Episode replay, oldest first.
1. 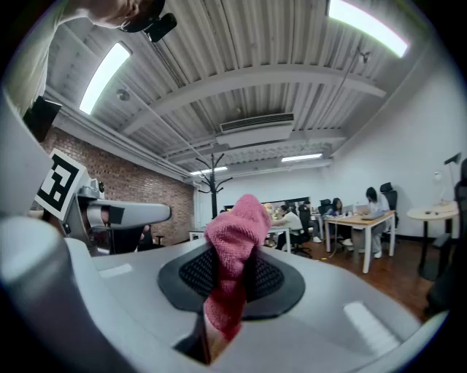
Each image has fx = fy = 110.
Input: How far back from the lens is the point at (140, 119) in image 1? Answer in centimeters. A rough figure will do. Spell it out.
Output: One hundred fifty-one centimetres.
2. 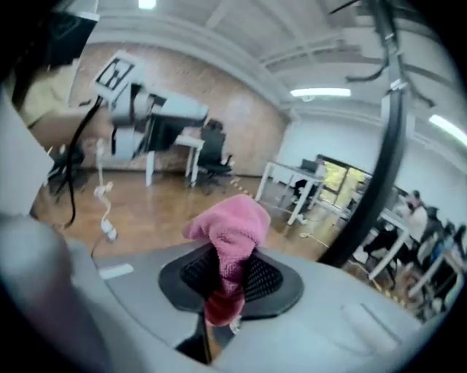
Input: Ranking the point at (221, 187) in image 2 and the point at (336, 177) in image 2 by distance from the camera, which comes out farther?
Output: The point at (336, 177) in image 2.
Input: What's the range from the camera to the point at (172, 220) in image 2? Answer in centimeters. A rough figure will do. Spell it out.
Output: Ninety-nine centimetres.
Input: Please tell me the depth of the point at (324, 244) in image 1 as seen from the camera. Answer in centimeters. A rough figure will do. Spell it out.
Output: Two hundred two centimetres.
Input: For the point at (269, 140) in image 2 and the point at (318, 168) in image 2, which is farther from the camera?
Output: The point at (269, 140) in image 2.
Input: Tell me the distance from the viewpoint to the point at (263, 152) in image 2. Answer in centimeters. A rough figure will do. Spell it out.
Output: Three hundred forty centimetres.
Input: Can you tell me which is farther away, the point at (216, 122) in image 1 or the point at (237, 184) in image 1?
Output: The point at (237, 184) in image 1.
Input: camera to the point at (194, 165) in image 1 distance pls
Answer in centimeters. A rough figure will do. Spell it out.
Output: Four hundred fourteen centimetres.
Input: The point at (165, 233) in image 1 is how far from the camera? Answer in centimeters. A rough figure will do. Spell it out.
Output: Two hundred seventy-nine centimetres.
